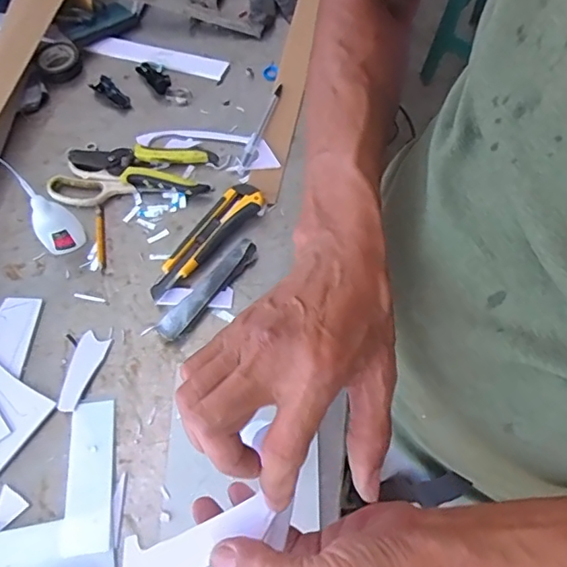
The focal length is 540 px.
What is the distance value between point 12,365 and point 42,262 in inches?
4.72

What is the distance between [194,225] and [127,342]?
0.153 m

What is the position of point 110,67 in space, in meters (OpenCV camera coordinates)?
(-0.232, -0.290, 0.718)

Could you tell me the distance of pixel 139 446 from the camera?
1.640ft

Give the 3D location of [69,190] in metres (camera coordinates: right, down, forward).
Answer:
(-0.257, -0.112, 0.641)

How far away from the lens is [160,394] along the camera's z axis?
52.0 cm

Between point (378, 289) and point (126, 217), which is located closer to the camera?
point (378, 289)

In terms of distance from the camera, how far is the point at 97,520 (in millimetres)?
464

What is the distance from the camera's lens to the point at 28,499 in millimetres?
482

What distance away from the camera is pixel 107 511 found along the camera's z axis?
0.469 meters

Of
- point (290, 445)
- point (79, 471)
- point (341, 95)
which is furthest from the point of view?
point (79, 471)

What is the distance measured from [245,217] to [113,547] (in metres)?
0.348

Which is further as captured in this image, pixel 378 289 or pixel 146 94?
pixel 146 94

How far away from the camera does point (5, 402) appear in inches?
20.37

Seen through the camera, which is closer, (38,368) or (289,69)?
(38,368)

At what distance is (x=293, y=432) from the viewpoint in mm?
253

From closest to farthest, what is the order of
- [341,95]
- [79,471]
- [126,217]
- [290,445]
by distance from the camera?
[290,445]
[341,95]
[79,471]
[126,217]

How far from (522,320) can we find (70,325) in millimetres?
444

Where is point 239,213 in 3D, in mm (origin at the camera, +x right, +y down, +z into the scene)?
(-49, -78, 596)

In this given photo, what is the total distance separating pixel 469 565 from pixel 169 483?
0.969ft

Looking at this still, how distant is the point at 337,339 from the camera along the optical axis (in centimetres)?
26.1

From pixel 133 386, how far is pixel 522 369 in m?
0.370

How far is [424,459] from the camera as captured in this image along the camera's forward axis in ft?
1.459
